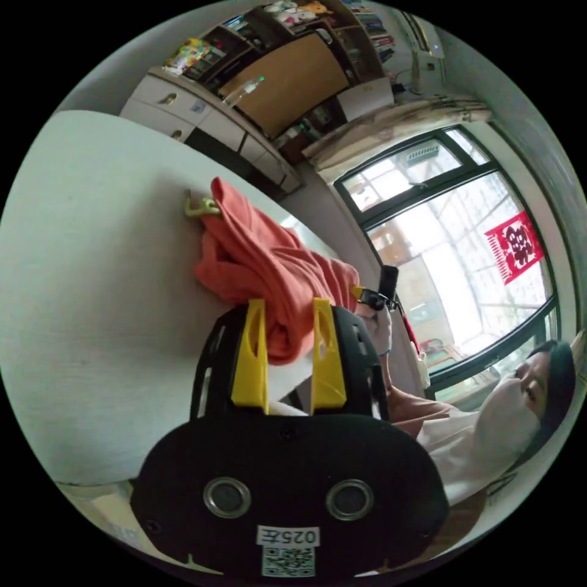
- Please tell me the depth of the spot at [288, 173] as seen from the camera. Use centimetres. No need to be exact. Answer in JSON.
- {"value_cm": 107}
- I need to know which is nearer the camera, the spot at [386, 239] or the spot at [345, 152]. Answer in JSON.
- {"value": "spot at [345, 152]"}
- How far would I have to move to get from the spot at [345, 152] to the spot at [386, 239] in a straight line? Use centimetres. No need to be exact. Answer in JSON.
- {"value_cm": 75}
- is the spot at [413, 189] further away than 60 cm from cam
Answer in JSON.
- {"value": true}
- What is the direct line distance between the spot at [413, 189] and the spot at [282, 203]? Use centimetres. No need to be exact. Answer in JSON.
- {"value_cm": 111}
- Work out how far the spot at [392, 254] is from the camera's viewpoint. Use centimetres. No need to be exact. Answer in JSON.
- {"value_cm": 125}
